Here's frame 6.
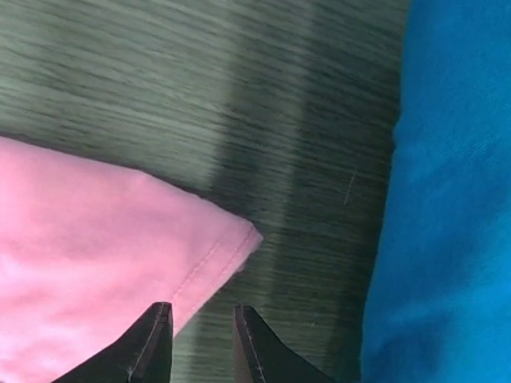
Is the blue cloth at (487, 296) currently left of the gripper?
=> No
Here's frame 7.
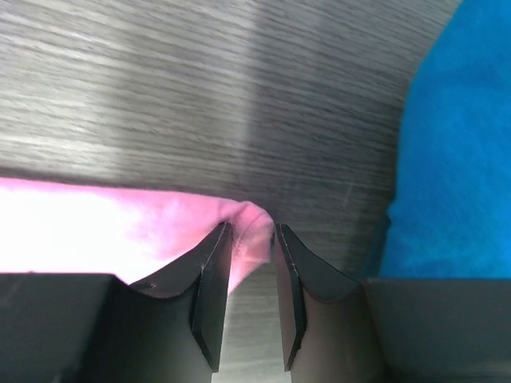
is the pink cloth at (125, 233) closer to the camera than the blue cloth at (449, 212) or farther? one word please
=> Farther
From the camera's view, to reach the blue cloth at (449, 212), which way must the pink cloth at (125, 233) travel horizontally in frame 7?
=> Right
